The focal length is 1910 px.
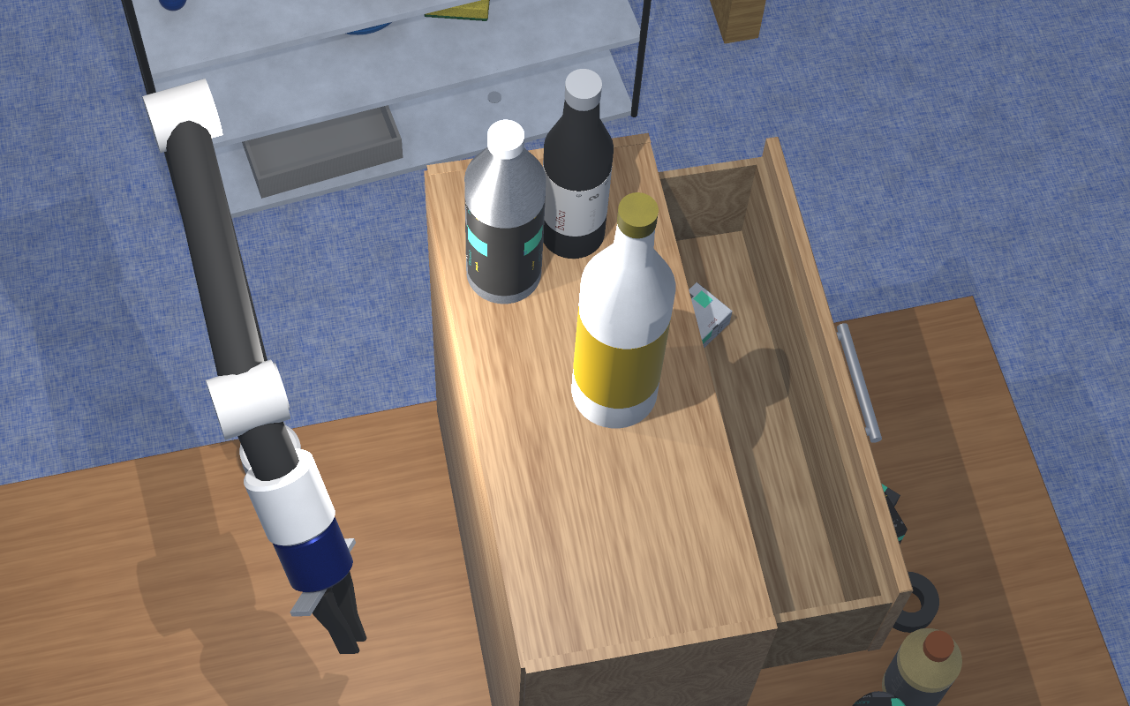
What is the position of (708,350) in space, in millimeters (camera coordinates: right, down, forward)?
(142, -2, 1895)

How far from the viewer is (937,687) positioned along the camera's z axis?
78.89 inches

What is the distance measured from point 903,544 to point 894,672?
192 mm

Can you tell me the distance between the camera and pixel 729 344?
74.78 inches

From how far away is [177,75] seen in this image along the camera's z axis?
3.104 metres

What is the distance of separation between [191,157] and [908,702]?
3.177 feet

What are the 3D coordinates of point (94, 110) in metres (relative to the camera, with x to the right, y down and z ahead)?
(-0.822, -0.424, 3.339)

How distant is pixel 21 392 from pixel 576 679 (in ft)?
5.706

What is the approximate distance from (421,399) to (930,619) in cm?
118.8

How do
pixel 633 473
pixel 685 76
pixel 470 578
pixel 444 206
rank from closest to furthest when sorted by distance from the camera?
pixel 633 473, pixel 444 206, pixel 470 578, pixel 685 76

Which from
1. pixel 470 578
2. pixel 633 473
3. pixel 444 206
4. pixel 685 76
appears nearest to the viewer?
pixel 633 473

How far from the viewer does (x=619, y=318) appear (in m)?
1.498

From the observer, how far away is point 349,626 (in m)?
1.712

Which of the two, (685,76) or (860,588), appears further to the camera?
(685,76)

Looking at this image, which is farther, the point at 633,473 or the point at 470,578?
the point at 470,578

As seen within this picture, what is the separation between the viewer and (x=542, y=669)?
1.564m

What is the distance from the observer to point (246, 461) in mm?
2168

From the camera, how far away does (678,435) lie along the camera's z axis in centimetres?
166.7

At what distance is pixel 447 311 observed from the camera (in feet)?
5.821

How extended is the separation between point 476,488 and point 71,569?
613mm

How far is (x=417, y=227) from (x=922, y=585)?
1.372m

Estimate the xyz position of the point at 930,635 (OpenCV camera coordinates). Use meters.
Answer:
(0.379, 0.294, 1.983)
